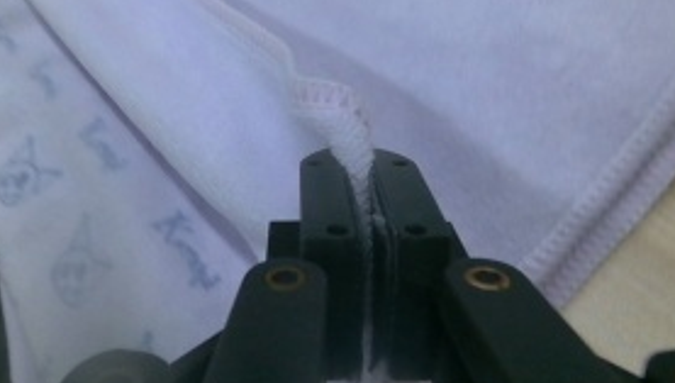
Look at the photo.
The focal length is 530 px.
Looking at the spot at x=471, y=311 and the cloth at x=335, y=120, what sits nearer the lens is the spot at x=471, y=311.
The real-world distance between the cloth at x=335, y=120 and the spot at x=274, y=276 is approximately 51 mm.
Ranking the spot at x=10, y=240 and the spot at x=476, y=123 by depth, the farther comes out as the spot at x=10, y=240.
